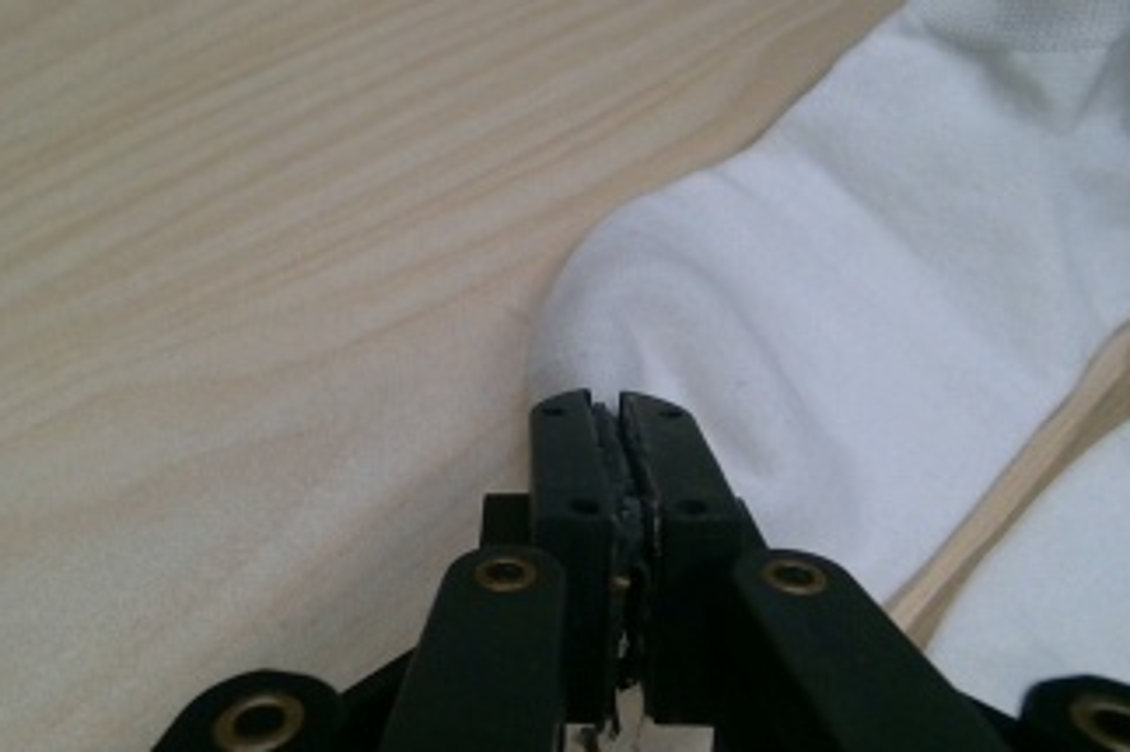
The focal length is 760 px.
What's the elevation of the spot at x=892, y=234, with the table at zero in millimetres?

0

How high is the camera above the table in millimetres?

116

